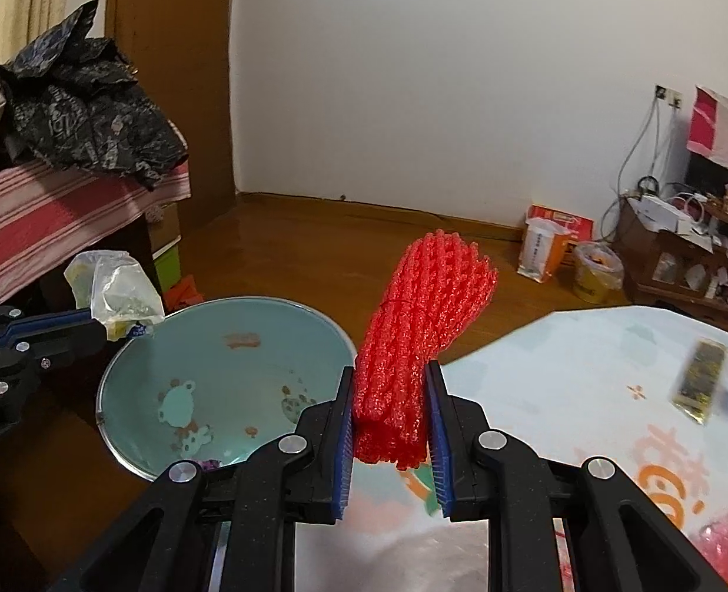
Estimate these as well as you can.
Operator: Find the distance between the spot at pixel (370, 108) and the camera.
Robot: Around 1811 millimetres.
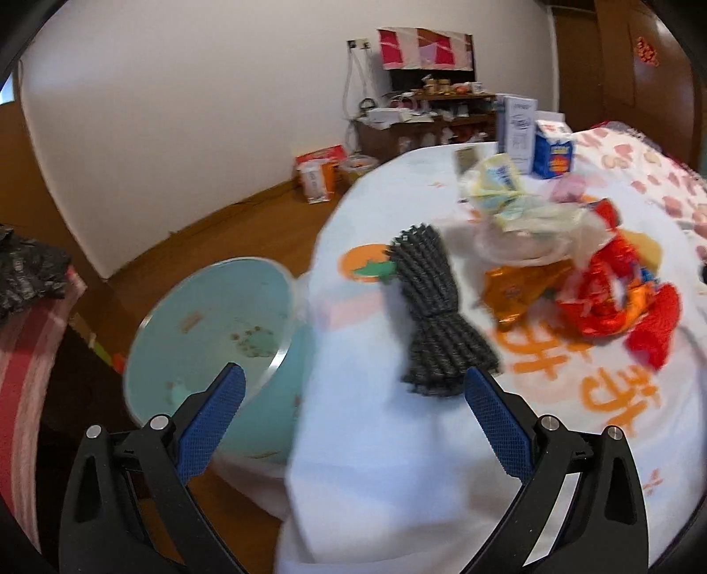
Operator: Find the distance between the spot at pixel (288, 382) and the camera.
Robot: Around 212 millimetres.
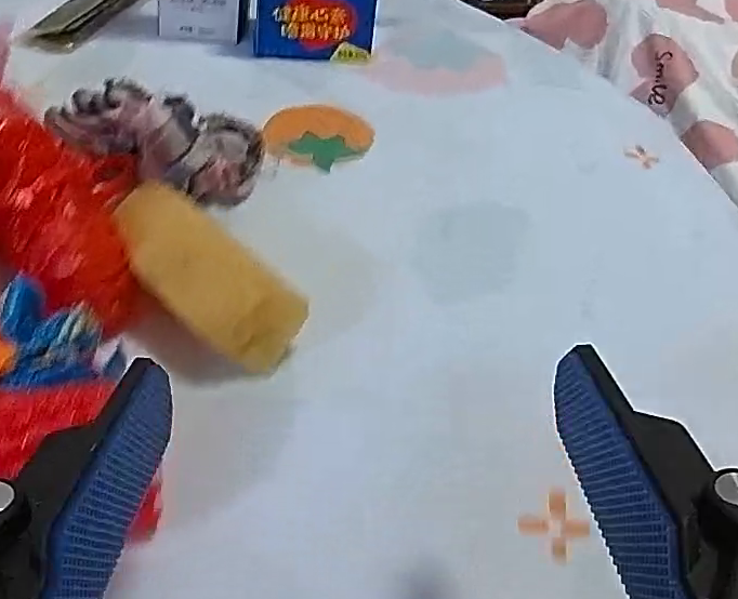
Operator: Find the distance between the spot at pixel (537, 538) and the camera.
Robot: Around 169 millimetres.
